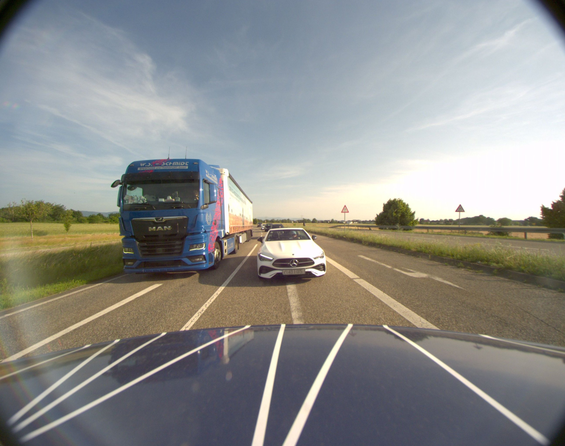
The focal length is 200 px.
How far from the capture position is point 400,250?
958 centimetres

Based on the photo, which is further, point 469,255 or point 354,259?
point 354,259

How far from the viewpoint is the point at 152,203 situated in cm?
667

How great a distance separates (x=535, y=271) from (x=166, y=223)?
946 cm

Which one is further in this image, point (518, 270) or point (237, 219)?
point (237, 219)

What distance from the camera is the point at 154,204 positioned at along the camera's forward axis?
672 centimetres

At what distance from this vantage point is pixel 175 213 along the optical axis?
5581 mm

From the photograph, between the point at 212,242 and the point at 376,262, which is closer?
the point at 212,242

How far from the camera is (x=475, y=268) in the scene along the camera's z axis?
5908mm

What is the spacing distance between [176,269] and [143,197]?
2.97 metres

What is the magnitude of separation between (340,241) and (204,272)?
1278cm

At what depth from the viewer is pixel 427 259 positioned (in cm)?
756

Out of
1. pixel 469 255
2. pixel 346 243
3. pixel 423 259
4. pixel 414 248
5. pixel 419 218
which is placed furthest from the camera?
pixel 419 218

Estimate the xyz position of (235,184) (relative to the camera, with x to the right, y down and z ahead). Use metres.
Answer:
(-2.62, -2.24, 10.86)

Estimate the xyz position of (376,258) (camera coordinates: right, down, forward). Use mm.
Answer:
(4052, 1431, 8643)

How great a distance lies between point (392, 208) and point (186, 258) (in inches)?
1321

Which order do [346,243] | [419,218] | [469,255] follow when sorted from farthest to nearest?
[419,218], [346,243], [469,255]

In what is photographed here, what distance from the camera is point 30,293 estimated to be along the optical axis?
5.90 meters

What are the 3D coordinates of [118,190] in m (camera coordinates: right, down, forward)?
(-4.70, -1.01, 5.66)

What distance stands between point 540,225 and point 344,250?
854 inches

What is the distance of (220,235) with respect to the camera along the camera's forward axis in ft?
25.7

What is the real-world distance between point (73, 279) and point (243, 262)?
613cm

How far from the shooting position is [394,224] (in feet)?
106
